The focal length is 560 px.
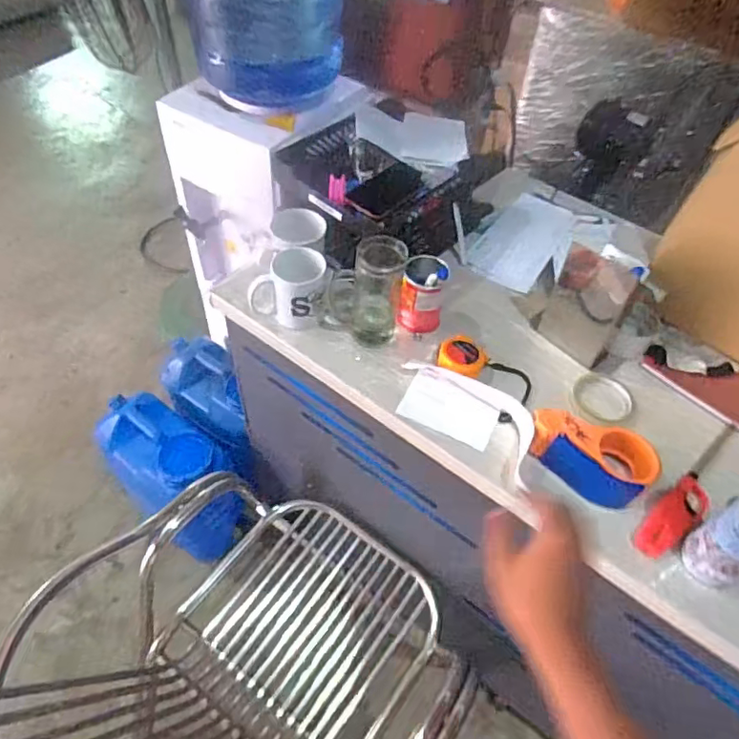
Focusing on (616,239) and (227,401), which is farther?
(227,401)

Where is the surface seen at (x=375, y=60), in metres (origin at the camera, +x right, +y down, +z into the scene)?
(0.015, -0.735, 1.333)

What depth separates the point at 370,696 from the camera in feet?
3.258

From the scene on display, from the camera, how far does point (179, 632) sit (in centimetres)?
103.2

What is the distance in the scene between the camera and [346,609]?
3.617 feet

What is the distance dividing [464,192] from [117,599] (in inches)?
54.07

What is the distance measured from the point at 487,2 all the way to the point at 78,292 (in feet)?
5.685

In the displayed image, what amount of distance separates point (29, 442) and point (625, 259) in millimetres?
1740

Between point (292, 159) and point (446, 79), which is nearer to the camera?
point (292, 159)

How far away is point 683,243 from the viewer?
85.2 cm

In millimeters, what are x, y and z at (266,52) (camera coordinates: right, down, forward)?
(-176, -544, 961)

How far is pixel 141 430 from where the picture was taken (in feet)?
4.209

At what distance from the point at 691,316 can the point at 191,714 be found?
1.051m

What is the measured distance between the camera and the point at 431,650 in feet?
3.350

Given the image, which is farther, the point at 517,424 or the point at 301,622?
the point at 301,622

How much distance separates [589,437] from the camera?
0.714 metres

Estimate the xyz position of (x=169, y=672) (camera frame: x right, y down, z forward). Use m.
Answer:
(-0.356, 0.540, 0.998)

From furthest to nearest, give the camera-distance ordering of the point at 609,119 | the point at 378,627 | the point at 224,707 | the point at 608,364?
the point at 609,119 > the point at 378,627 > the point at 224,707 > the point at 608,364

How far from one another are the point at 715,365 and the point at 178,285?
5.976 feet

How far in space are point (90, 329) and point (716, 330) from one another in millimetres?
1977

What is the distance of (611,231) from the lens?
3.450 ft

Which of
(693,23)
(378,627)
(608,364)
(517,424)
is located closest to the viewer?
(517,424)

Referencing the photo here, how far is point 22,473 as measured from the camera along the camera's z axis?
169.7 centimetres
